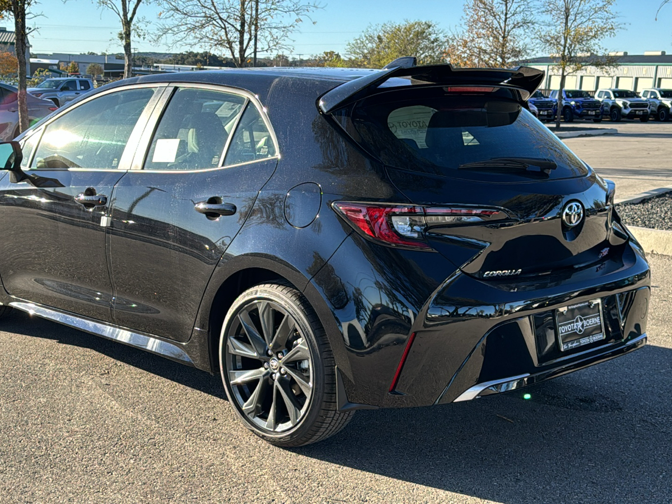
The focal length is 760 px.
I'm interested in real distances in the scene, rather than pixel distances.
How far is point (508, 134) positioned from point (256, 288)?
137cm

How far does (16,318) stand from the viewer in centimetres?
538

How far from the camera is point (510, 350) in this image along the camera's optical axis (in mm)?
3107

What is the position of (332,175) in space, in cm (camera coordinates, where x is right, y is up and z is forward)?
(-2, 32, 321)

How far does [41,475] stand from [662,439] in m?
2.79

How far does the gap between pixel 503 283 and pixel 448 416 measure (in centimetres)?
104

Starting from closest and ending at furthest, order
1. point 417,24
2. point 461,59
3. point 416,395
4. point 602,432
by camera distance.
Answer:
point 416,395 < point 602,432 < point 461,59 < point 417,24

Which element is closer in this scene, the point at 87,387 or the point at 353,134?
the point at 353,134

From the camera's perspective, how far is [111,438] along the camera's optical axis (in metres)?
3.49

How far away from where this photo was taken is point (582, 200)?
3472 millimetres

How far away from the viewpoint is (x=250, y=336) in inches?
137

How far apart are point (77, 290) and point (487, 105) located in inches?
95.9

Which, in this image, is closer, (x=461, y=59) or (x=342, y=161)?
(x=342, y=161)

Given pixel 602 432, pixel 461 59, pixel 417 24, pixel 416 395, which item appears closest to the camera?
pixel 416 395

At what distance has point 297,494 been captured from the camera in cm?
306

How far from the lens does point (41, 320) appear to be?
17.7 ft

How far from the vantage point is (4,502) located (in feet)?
9.54

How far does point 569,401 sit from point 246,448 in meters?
1.76

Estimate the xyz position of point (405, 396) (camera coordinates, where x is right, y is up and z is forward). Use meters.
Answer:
(0.28, -0.58, 3.10)

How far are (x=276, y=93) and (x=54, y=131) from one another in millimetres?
1739

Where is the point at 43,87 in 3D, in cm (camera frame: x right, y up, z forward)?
(-1046, 591, 2685)

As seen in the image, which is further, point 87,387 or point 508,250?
point 87,387

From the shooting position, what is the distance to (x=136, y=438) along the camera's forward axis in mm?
3515
